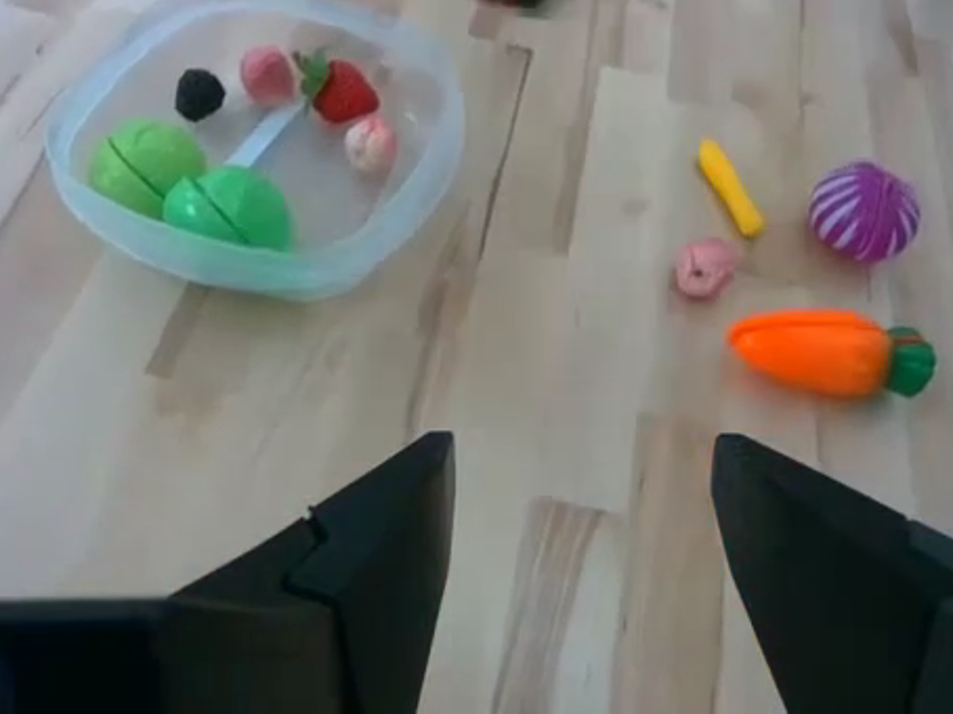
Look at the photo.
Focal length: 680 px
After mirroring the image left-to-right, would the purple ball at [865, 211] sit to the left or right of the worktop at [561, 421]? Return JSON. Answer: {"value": "left"}
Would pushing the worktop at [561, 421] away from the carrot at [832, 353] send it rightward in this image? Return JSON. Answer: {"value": "no"}
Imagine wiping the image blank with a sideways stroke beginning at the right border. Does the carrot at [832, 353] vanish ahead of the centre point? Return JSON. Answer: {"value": "yes"}
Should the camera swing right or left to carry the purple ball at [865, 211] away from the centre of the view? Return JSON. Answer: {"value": "left"}
